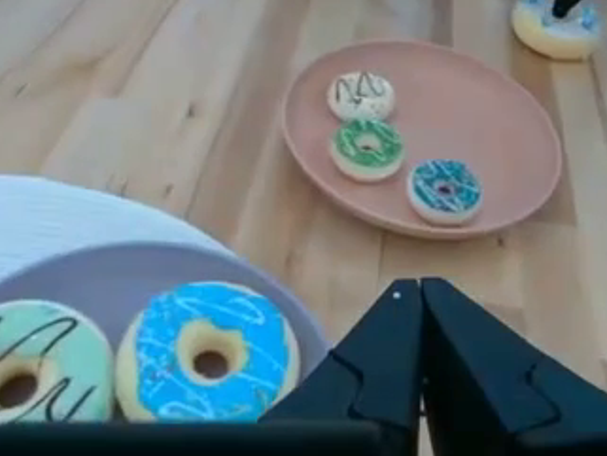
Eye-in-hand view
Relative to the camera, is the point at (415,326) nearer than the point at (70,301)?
yes
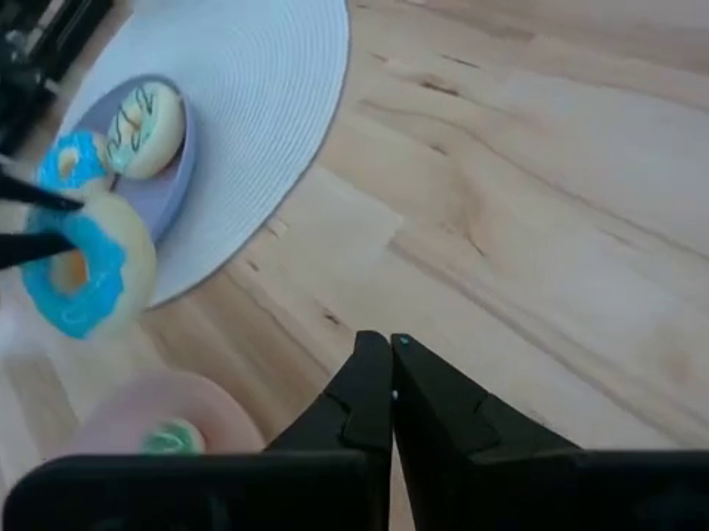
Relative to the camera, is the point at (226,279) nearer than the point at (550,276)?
no
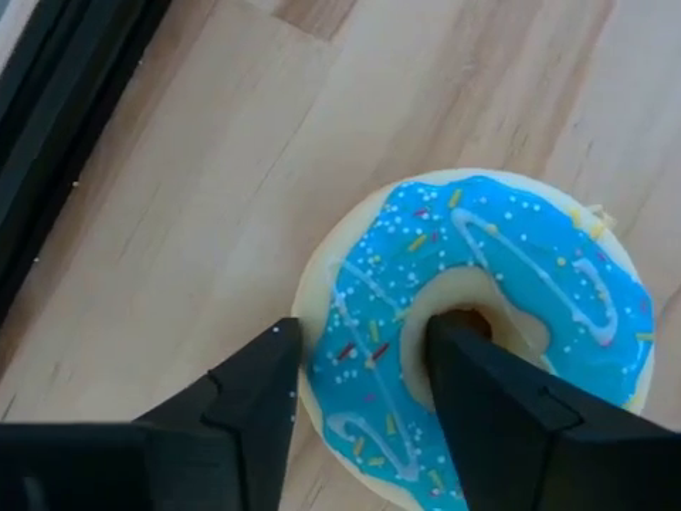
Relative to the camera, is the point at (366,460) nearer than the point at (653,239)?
yes
